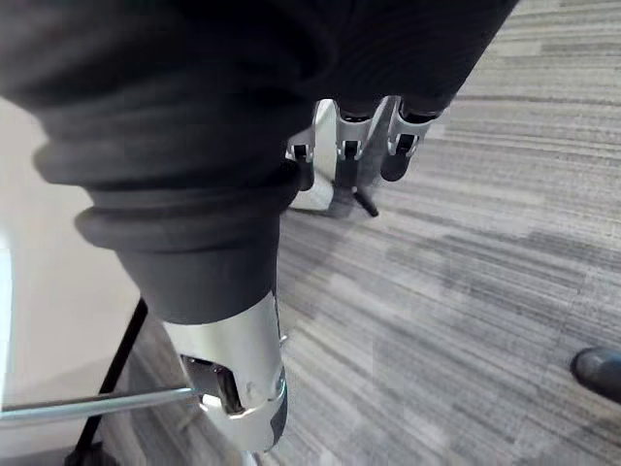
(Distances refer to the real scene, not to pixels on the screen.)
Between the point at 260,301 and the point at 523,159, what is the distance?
69.5 cm

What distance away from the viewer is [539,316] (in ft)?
1.637

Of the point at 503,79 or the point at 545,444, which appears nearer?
the point at 545,444

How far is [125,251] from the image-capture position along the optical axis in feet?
0.181

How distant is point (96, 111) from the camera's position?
0.042 m

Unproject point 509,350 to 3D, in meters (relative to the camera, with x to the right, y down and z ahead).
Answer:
(0.362, 0.190, 0.508)

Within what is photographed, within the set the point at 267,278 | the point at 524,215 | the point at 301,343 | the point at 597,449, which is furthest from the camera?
the point at 301,343

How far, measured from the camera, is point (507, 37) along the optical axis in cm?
64.8

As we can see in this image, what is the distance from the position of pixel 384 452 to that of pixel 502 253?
443 millimetres

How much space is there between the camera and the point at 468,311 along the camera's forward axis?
21.94 inches

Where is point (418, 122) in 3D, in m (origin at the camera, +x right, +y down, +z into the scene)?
(0.054, -0.055, 0.135)

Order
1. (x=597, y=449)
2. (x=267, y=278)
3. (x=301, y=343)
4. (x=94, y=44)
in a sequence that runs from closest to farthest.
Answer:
1. (x=94, y=44)
2. (x=267, y=278)
3. (x=597, y=449)
4. (x=301, y=343)

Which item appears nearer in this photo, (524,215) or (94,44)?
(94,44)

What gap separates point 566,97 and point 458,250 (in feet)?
1.169

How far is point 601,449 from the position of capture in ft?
1.355

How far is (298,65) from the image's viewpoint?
48 millimetres

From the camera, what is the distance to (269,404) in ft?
0.281

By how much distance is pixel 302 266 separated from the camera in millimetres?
794

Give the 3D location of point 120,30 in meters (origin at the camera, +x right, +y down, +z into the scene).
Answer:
(-0.020, -0.024, 0.033)

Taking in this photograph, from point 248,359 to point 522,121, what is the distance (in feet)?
2.445

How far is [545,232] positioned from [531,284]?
0.326 ft

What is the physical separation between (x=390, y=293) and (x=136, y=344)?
1000 millimetres

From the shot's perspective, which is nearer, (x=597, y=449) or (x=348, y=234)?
(x=597, y=449)
